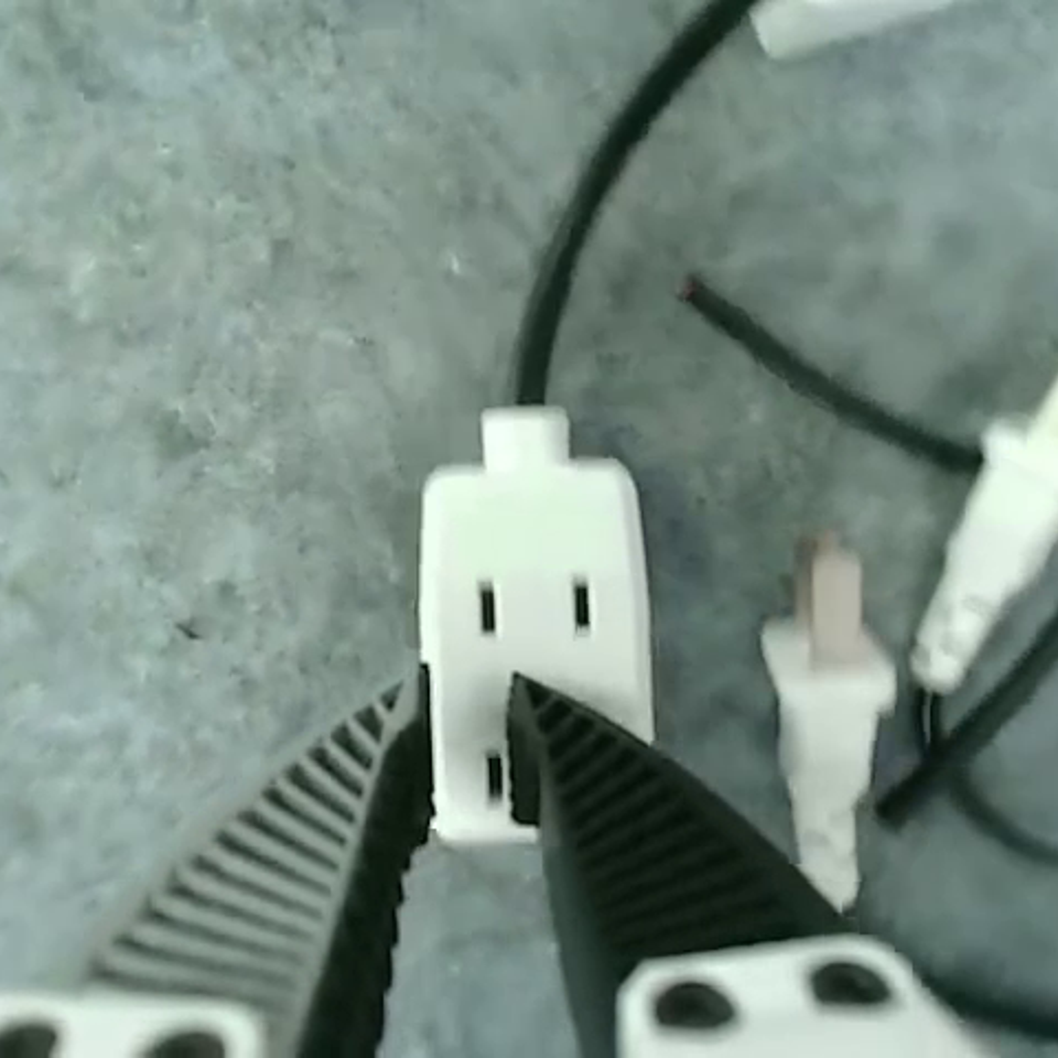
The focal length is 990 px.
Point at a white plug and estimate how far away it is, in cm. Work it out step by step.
Location: (534, 589)
Edges: (422, 629), (649, 615)
Apparent size = √((649 - 422)² + (629 - 615)²) = 227 px
Real size ≈ 2.8 cm
Depth = focal length × real size / apparent size = 990 × 2.8 / 227 = 12.2 cm
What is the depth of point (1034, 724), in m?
0.14
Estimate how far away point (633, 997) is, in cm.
7.0
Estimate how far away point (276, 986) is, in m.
0.07
